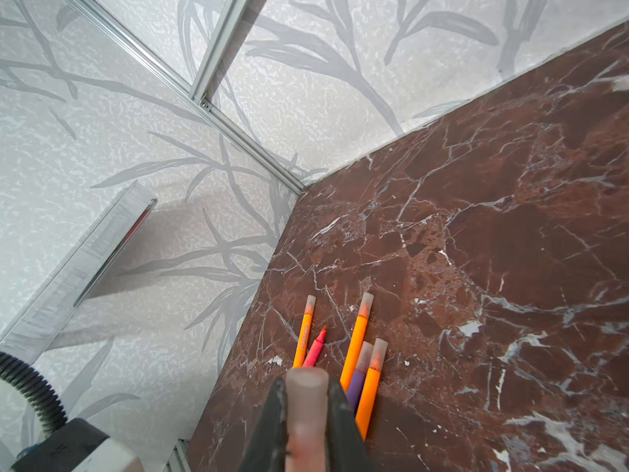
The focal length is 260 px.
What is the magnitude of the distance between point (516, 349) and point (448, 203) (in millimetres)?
200

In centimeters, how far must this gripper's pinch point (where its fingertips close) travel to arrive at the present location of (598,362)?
24.6

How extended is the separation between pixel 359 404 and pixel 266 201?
633mm

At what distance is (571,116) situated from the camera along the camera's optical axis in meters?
0.321

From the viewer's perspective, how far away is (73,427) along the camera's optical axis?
0.126 metres

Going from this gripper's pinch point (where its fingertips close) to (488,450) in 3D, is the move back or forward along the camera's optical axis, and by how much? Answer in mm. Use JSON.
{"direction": "forward", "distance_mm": 130}

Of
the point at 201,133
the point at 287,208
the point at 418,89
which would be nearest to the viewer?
the point at 418,89

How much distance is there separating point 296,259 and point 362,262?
228 mm

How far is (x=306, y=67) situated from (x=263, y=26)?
10.9cm

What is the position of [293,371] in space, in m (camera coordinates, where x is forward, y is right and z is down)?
(0.088, -0.007, 0.042)

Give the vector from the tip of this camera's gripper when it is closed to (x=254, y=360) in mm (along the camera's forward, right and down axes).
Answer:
(457, -121, 193)

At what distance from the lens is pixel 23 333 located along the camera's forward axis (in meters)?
0.412

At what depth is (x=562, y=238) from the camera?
265 millimetres

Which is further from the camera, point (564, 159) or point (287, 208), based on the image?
point (287, 208)

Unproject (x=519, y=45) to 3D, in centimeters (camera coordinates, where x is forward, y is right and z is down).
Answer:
(41.8, 30.7, -26.9)

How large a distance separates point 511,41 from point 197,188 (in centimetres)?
71.0

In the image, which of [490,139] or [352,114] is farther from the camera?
[352,114]

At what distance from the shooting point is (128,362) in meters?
0.582

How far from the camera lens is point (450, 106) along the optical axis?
0.512m

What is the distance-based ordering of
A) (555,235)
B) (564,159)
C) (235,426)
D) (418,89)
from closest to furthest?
1. (555,235)
2. (564,159)
3. (235,426)
4. (418,89)

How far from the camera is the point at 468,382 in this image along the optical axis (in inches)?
10.18

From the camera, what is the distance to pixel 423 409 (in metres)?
0.274

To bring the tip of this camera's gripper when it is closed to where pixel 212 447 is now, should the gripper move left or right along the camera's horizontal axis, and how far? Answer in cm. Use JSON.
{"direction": "left", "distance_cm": 19.4}

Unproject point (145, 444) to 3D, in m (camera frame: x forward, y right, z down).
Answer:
(0.581, -0.386, 0.444)

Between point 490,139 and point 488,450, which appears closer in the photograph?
point 488,450

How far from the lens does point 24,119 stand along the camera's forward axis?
524 mm

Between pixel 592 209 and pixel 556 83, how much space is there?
0.197m
